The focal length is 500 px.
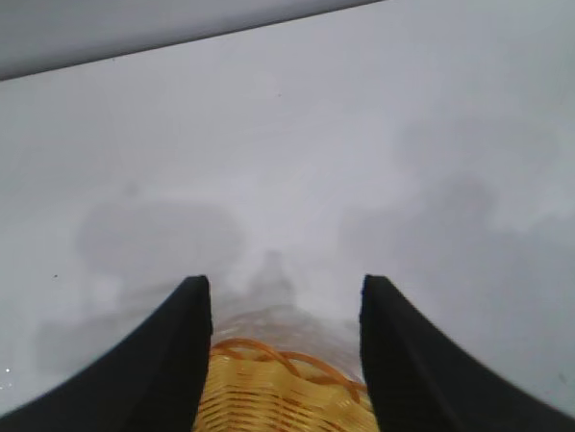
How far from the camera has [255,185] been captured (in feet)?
1.023

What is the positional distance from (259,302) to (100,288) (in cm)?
9.0

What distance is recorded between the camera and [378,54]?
0.340 m

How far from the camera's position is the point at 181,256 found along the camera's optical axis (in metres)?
0.292

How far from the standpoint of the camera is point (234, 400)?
266 millimetres

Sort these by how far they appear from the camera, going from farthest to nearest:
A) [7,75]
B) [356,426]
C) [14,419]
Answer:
[7,75] → [356,426] → [14,419]

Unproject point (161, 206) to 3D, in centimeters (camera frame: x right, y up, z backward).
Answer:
(-7.7, 0.6, -30.3)

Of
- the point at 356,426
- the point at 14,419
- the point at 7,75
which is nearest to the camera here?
the point at 14,419

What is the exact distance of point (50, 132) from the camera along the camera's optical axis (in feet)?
1.019

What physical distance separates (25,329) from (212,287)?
103 millimetres

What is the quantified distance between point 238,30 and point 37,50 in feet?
0.465

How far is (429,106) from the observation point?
335 mm

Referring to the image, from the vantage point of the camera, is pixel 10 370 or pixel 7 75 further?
pixel 7 75

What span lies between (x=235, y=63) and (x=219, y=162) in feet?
0.241

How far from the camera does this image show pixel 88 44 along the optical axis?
13.83 inches

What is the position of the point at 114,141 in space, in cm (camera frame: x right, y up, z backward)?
(-10.8, 4.6, -31.0)

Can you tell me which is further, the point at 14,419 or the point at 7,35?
the point at 7,35

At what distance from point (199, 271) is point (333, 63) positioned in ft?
0.544

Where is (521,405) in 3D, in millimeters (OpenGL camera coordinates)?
(33, -26, -71)

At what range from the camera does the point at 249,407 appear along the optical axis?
0.872ft

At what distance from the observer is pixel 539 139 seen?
0.338 m

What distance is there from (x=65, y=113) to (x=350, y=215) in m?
0.193
